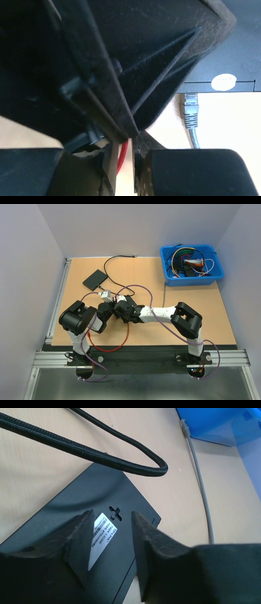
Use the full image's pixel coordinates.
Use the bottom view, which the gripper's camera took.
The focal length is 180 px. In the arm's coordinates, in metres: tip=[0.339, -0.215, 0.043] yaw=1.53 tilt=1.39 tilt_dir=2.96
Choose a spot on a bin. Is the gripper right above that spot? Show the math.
Bin: pixel (211, 408)
Going straight down, the gripper lands at: (101, 519)
Gap right in the image ≈ 0.205 m
Gap up in the image ≈ 0.250 m
Image right, in the arm's axes = (cos(yaw), sin(yaw)) = (cos(1.53), sin(1.53)) = (0.041, 0.999)
Image up, in the arm's axes = (-sin(yaw), cos(yaw)) = (-0.999, 0.041)
Move = gap right × image right + gap up × image up = 0.205 × (0.041, 0.999) + 0.250 × (-0.999, 0.041) = (-0.241, 0.215) m
New position = tip + move = (0.339, -0.215) + (-0.241, 0.215) = (0.098, 0.000) m
Distance to move = √((-0.241)² + 0.215²) = 0.323 m
Lined up (within 0.02 m)? 0.323 ≥ 0.02, so no
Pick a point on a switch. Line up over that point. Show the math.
Switch: pixel (113, 489)
Going straight down, the gripper lands at: (101, 519)
Gap right in the image ≈ 0.012 m
Gap up in the image ≈ 0.033 m
Image right, in the arm's axes = (cos(yaw), sin(yaw)) = (cos(1.53), sin(1.53)) = (0.041, 0.999)
Image up, in the arm's axes = (-sin(yaw), cos(yaw)) = (-0.999, 0.041)
Move = gap right × image right + gap up × image up = 0.012 × (0.041, 0.999) + 0.033 × (-0.999, 0.041) = (-0.032, 0.013) m
New position = tip + move = (0.339, -0.215) + (-0.032, 0.013) = (0.307, -0.202) m
Distance to move = √((-0.032)² + 0.013²) = 0.035 m
Already lined up (within 0.02 m)? 0.035 ≥ 0.02, so no
